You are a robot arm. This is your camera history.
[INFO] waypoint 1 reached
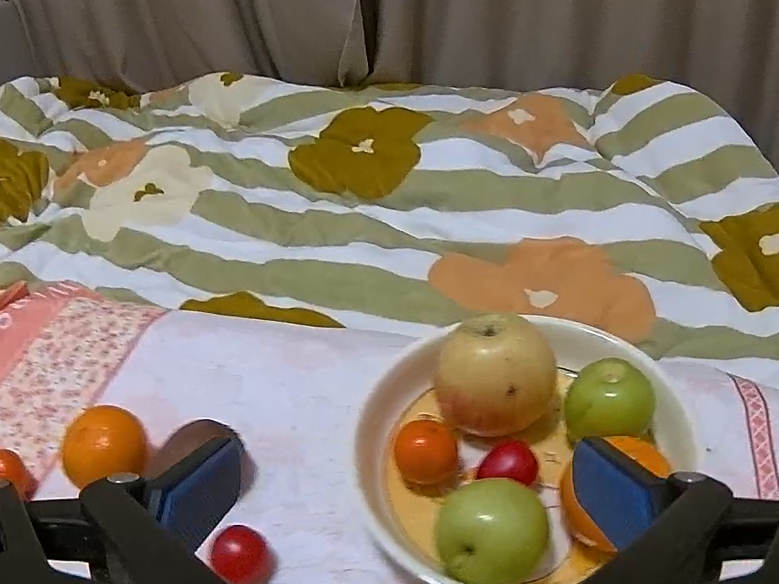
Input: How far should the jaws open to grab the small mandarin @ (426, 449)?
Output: 1.4 inches
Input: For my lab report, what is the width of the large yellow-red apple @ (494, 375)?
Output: 2.8 inches
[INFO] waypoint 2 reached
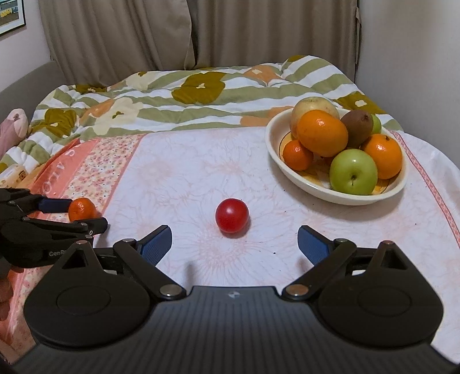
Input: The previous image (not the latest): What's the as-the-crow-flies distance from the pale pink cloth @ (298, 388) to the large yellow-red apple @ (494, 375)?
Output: 5.7 inches
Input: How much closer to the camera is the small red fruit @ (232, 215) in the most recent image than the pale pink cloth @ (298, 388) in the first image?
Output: 8.0 inches
